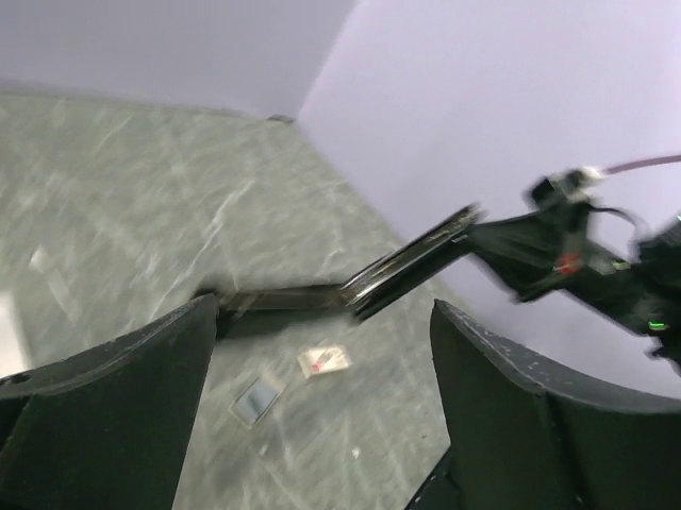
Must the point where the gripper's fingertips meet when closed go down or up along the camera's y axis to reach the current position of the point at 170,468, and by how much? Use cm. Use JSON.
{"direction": "down", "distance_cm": 3.9}

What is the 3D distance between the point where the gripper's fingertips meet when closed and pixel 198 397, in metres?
0.051

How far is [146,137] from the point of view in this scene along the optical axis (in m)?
0.650

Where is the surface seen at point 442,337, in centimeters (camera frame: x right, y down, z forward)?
(3.3, 2.5, 13.1)

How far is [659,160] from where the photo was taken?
2.004ft

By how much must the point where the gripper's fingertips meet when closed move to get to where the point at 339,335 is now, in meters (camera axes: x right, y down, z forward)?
(0.007, 0.087, 0.413)

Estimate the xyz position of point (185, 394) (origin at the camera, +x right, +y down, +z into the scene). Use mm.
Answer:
(-45, 40, 121)

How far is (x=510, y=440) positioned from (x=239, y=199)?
2.051ft

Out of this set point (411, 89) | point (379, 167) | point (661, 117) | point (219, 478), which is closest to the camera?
point (219, 478)

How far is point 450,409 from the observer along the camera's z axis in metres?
0.122

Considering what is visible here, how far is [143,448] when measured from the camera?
0.310 feet

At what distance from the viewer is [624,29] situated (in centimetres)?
60.7

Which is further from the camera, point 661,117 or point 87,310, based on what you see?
point 661,117

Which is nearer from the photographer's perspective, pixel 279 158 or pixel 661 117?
pixel 661 117

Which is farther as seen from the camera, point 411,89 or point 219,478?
point 411,89

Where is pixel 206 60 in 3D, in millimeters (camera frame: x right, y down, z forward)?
(-241, -360, 753)

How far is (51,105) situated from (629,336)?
0.965 meters

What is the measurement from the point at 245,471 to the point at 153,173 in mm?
428

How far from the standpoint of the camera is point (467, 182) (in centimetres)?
79.0

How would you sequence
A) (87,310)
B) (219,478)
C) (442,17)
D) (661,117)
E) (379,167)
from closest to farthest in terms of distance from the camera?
(219,478)
(87,310)
(661,117)
(442,17)
(379,167)

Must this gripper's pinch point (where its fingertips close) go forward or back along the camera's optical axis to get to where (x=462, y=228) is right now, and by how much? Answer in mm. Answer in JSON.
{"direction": "forward", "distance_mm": 204}

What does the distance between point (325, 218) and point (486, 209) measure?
0.305 meters

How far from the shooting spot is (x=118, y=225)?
50.1 cm

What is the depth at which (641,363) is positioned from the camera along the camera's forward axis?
26.96 inches

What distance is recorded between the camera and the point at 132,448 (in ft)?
0.294

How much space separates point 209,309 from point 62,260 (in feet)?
1.236

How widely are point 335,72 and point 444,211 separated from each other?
0.393 meters
